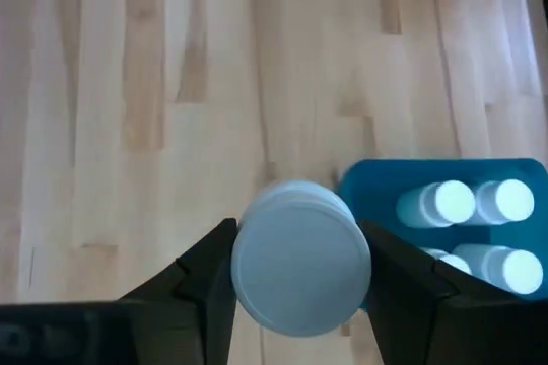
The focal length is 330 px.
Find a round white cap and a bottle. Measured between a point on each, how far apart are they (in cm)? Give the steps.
Round white cap: pixel (301, 254), depth ~ 8.2 cm
Bottle: pixel (434, 206), depth ~ 27.8 cm
Offset across the image ~ 13.0 cm
Depth offset = 27.8 - 8.2 = 19.6 cm
Total distance = sqrt(offset across the image**2 + depth offset**2) = sqrt(13.0**2 + 19.6**2) = 23.5 cm
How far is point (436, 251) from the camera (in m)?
0.314
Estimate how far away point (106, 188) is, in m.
0.325
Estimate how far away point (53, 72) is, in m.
0.338
